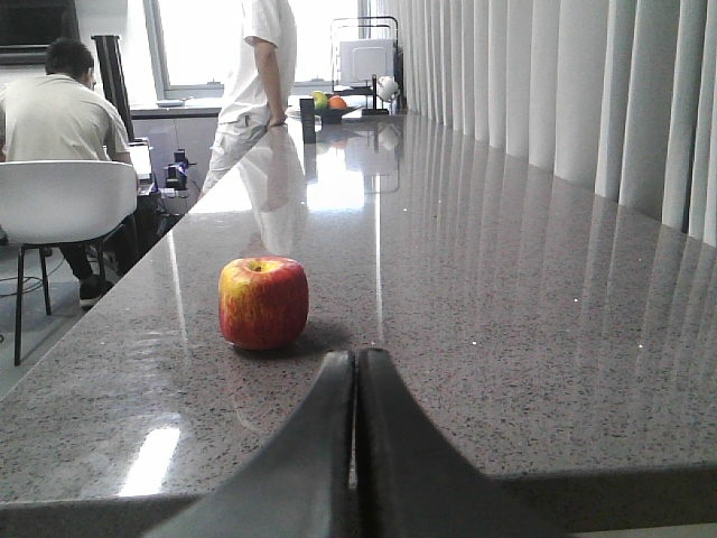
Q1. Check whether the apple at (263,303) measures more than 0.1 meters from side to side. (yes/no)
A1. No

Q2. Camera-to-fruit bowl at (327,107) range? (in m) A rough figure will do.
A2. 2.4

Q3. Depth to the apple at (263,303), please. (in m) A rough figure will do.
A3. 0.4

